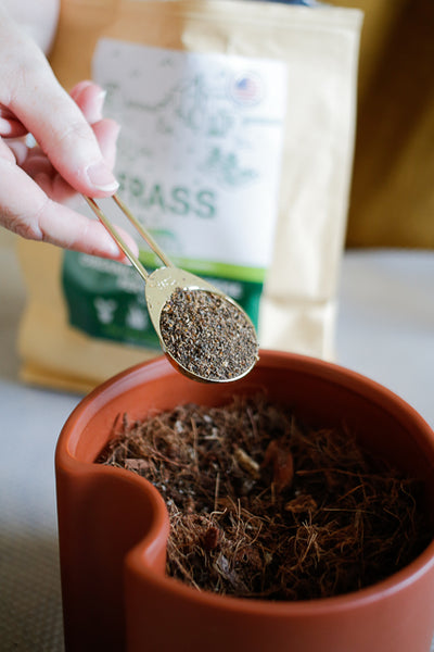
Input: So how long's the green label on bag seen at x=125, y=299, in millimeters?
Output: Around 107 mm.
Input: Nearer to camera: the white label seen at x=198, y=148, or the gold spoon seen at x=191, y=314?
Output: The gold spoon.
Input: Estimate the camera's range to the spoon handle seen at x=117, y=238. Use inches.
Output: Around 14.9 in.
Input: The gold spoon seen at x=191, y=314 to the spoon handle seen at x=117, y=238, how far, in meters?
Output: Around 0.044 m.
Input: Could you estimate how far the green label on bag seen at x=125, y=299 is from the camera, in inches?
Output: Around 19.8 in.
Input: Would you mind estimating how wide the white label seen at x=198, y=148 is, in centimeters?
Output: Around 9.0 cm.
